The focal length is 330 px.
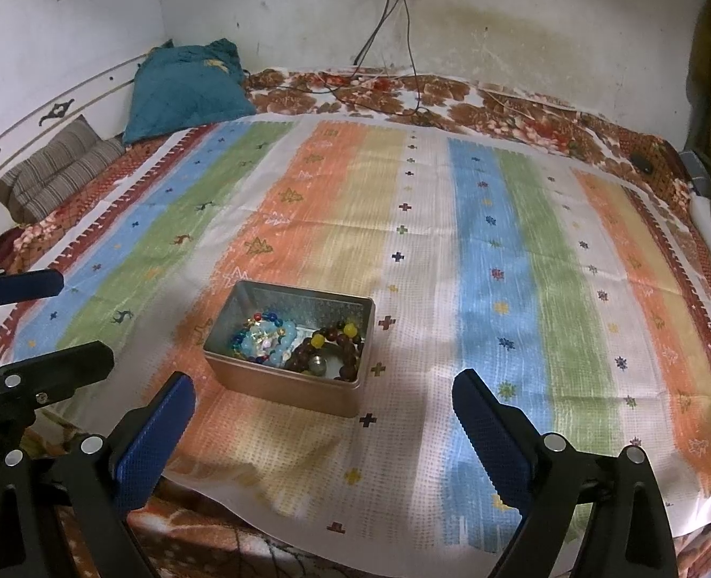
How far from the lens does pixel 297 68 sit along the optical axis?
0.96m

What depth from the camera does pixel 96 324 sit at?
0.33m

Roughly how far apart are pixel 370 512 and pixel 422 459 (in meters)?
0.06

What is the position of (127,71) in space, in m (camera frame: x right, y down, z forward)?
(-0.795, -0.786, 0.762)

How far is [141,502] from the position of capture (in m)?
0.06

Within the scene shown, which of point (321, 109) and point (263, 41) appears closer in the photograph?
point (321, 109)

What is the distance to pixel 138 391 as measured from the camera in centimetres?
27.7

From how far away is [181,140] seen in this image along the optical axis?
71.1 cm

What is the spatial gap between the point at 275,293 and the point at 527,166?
642 mm

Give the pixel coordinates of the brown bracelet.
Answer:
[330,350]

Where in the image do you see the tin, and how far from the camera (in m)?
[277,382], 0.261 m

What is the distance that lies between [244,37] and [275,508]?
4.390 ft

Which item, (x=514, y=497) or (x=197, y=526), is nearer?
(x=514, y=497)

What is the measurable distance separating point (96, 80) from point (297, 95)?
2.324 feet

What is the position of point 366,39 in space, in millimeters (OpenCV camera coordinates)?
(55, -819, 852)

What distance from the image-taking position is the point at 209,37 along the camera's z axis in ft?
2.92

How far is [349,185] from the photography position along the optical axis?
54.9cm

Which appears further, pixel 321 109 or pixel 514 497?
pixel 321 109

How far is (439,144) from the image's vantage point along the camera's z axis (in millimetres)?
677
